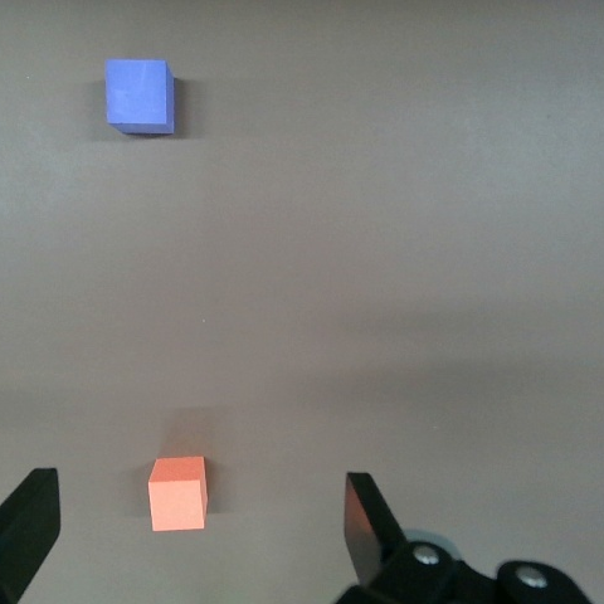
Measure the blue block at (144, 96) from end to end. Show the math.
True size ≈ 6.3 cm
Endpoints: (107, 96), (173, 96)
Apparent size = 173 - 107 = 66 px
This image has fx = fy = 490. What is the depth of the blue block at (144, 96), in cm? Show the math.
Distance = focal length · true size / apparent size = 490 · 6.3 / 66 = 46.8 cm
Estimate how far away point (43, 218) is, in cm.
55.6
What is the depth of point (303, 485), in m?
0.618
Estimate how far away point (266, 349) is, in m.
0.585
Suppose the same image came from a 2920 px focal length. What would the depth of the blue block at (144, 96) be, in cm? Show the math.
Distance = focal length · true size / apparent size = 2920 · 6.3 / 66 = 278.7 cm
